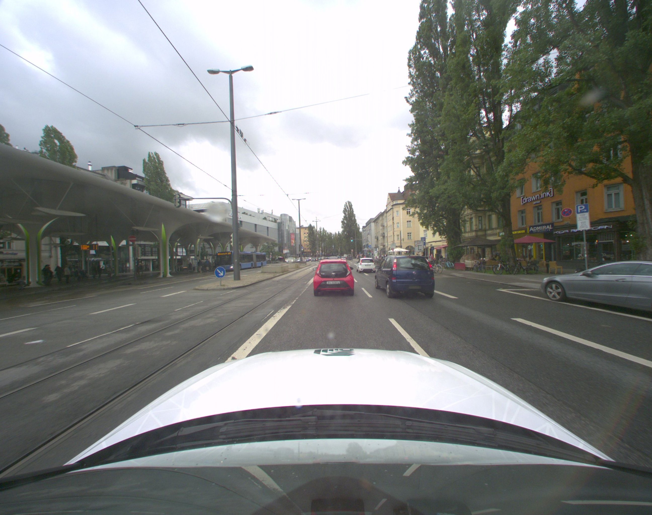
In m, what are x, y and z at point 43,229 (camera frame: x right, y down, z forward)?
(-24.21, -2.19, 20.54)

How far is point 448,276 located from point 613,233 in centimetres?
1119

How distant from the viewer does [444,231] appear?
2659cm

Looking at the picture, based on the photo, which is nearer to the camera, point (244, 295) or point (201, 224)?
point (244, 295)

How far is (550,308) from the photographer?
22.5ft

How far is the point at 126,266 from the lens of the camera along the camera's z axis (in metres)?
56.6

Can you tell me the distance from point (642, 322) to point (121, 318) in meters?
12.7

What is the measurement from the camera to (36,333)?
17.2ft

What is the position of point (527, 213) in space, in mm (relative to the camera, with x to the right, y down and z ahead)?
(20735, -4482, 25715)

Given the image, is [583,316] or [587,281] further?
[587,281]

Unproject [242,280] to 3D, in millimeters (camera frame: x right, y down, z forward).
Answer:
(-5810, 1590, 16071)

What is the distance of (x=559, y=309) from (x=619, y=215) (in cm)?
1734

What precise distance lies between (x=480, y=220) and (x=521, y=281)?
74.0 ft

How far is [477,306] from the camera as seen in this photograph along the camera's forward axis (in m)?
7.28

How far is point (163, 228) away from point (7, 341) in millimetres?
26715

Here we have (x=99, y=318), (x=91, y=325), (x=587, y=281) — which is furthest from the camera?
(x=587, y=281)

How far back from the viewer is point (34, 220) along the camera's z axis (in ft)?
64.1

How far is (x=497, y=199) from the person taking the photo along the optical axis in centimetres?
1767

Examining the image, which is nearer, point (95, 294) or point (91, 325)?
point (91, 325)

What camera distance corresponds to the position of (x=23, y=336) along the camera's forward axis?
5.11 metres

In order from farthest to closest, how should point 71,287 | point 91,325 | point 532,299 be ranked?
point 71,287
point 532,299
point 91,325

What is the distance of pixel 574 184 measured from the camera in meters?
19.1

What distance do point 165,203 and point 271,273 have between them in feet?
33.9
